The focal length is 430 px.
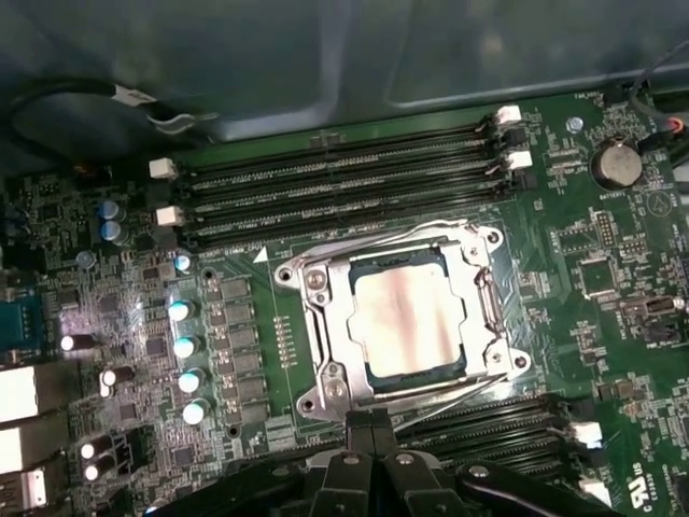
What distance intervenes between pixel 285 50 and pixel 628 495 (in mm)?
227

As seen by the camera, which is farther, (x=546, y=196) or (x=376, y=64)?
(x=546, y=196)

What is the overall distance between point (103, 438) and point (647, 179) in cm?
26.6

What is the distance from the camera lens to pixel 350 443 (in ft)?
0.43

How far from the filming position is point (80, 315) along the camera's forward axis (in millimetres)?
177

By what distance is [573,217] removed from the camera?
0.20m

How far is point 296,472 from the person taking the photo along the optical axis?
0.338 feet

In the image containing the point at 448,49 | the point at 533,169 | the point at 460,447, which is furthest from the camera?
the point at 533,169

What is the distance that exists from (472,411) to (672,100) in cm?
19.5

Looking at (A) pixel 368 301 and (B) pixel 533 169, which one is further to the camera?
(B) pixel 533 169

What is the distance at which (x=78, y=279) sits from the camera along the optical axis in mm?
178

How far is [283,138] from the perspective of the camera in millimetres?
191

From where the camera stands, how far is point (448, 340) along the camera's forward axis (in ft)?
0.58

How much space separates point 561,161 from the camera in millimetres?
199

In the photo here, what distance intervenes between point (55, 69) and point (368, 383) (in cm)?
15.3

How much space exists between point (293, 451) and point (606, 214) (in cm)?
17.6

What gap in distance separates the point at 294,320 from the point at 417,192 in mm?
78

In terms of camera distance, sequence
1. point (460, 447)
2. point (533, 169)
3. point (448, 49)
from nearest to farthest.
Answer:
point (448, 49) → point (460, 447) → point (533, 169)

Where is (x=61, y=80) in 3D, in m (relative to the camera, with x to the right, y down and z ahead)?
(-0.086, -0.056, 0.129)

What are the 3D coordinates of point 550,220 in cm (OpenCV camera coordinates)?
(9.6, -2.0, 19.5)

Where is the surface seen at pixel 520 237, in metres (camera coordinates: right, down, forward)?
(0.081, -0.012, 0.193)

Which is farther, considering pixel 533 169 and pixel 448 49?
pixel 533 169

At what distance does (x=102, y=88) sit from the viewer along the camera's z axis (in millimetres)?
138
